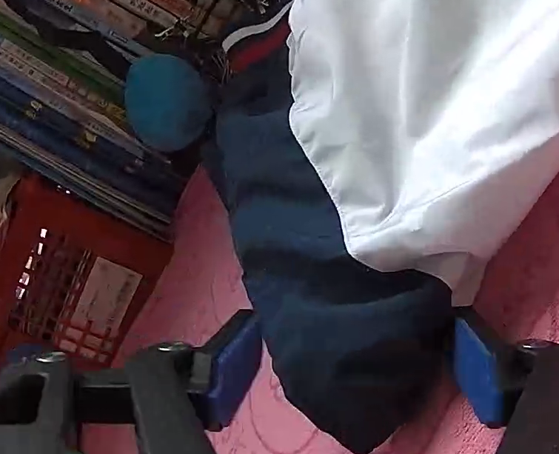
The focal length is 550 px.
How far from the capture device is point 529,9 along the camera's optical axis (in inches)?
5.39

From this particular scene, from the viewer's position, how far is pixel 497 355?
10.5 cm

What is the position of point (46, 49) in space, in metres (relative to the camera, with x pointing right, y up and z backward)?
(-0.191, 0.136, -0.400)

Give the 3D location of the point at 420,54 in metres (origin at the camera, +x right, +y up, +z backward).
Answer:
(0.043, 0.053, -0.161)

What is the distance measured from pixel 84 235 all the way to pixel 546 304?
37.5cm

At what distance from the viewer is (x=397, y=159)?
0.158 m

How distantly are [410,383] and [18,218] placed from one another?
1.185ft

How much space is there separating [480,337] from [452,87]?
0.255 feet

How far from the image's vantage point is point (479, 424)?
0.138m

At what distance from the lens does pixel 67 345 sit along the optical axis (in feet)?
1.501

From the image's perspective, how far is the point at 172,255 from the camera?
435 millimetres

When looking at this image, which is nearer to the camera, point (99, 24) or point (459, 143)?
point (459, 143)

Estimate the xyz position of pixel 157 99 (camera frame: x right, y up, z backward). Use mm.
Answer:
(-94, 95, -406)

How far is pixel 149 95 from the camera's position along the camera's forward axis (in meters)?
0.405

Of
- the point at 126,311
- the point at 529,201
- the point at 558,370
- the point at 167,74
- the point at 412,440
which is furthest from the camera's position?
the point at 126,311

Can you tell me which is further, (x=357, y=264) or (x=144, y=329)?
(x=144, y=329)

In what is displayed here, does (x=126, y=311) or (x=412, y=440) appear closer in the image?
(x=412, y=440)

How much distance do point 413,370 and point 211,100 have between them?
0.330m

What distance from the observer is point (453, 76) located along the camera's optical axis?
15.6cm

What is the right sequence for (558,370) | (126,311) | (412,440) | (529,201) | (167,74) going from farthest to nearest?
1. (126,311)
2. (167,74)
3. (412,440)
4. (529,201)
5. (558,370)

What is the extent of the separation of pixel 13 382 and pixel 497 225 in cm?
11.6

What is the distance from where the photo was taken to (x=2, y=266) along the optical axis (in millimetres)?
414
